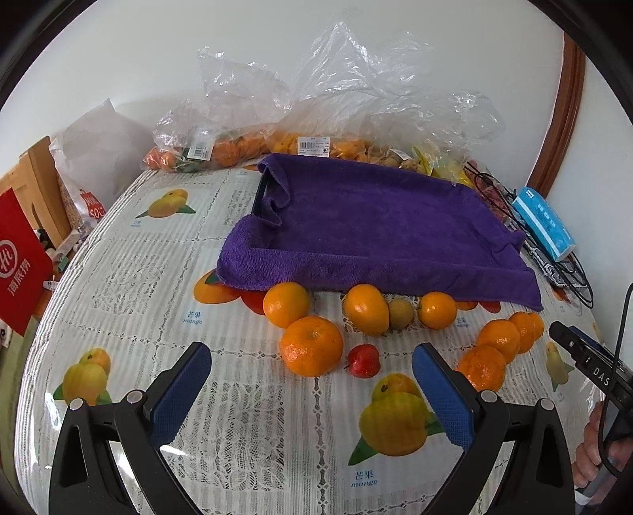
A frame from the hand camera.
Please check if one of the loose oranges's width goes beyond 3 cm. Yes
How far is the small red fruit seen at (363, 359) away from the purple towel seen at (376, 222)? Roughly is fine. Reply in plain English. The straight-line distance between the small red fruit and the purple towel is 18 cm.
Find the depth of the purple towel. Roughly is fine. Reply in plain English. From the viewpoint of this photo, the purple towel is 28 cm away.
